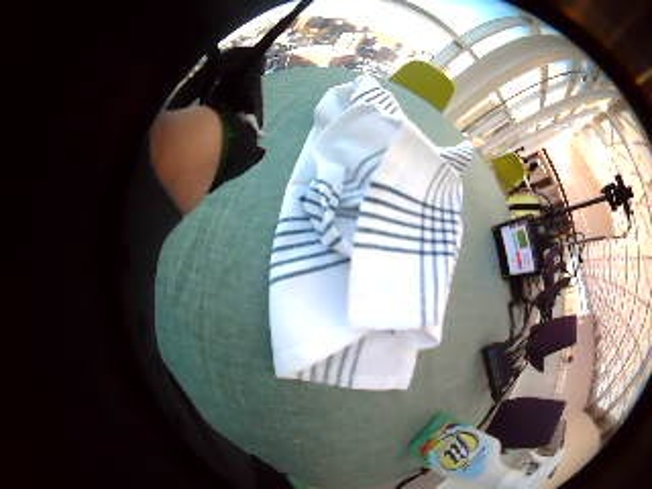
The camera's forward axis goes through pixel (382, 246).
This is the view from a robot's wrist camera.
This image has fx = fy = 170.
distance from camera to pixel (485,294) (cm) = 26.5
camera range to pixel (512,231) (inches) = 11.9
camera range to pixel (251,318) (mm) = 104
